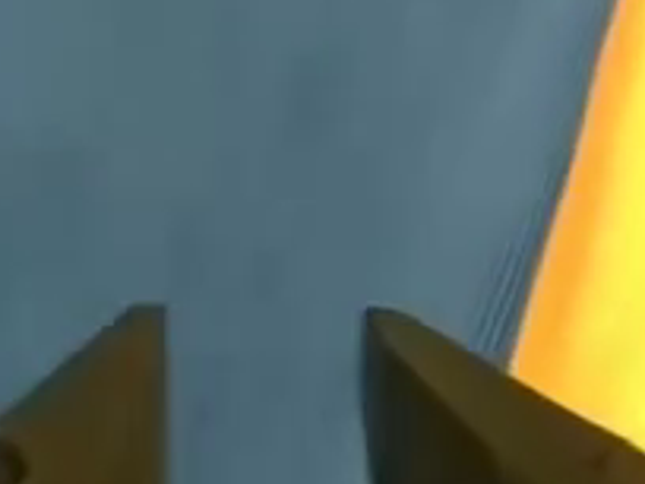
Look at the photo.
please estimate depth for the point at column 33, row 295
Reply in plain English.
Maybe 14.6 centimeters.
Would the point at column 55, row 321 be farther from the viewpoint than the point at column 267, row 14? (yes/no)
No.
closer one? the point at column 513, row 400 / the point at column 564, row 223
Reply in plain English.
The point at column 513, row 400 is closer.
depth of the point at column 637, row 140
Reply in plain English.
Depth: 20.7 centimeters.
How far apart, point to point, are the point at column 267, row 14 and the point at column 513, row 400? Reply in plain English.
They're about 11.0 centimeters apart.
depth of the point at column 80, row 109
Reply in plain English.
Roughly 15.8 centimeters.
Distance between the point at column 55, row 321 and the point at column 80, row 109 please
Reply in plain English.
Looks like 3.5 centimeters.
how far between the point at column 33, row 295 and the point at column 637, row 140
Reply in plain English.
About 12.2 centimeters, straight-line.
